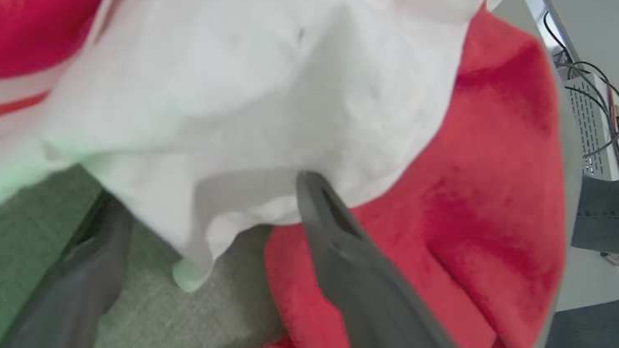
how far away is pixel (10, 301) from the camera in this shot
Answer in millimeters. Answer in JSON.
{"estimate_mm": 99}
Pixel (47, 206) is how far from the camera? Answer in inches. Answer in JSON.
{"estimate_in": 4.2}
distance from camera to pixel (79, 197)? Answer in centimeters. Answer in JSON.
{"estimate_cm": 11.2}
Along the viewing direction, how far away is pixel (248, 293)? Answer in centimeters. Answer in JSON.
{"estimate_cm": 14.7}
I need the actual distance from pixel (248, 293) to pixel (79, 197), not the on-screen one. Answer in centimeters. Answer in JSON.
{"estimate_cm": 6.7}
